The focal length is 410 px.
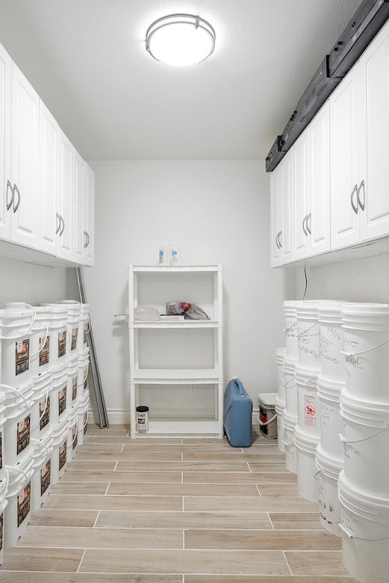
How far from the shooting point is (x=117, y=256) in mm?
4035

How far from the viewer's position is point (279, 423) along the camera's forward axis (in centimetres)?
342

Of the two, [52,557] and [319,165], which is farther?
[319,165]

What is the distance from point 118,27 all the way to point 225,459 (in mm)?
2892

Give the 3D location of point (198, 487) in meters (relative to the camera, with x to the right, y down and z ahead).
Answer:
(0.02, 1.27, 2.67)

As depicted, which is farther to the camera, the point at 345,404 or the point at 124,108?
the point at 124,108

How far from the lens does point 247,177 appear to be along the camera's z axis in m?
4.07

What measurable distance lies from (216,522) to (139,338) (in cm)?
203

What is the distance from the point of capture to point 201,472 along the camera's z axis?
2.90m

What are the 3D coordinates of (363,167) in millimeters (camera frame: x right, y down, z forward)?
(745, -550, 1839)

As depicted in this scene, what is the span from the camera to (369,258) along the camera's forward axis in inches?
101

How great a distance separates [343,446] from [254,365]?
2.10 m

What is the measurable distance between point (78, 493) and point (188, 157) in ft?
9.86

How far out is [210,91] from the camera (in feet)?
8.83

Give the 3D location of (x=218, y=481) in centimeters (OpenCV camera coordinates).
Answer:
(16, 127, 276)

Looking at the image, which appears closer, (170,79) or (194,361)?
(170,79)

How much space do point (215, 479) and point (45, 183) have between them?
2196 mm

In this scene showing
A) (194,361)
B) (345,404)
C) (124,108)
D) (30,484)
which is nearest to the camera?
(345,404)

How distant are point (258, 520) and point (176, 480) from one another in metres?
0.68

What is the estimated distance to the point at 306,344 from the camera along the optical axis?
2604mm

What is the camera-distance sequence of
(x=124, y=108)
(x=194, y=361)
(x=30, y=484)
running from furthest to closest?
(x=194, y=361)
(x=124, y=108)
(x=30, y=484)

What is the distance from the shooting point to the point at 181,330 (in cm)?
399

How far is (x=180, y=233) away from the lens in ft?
13.3
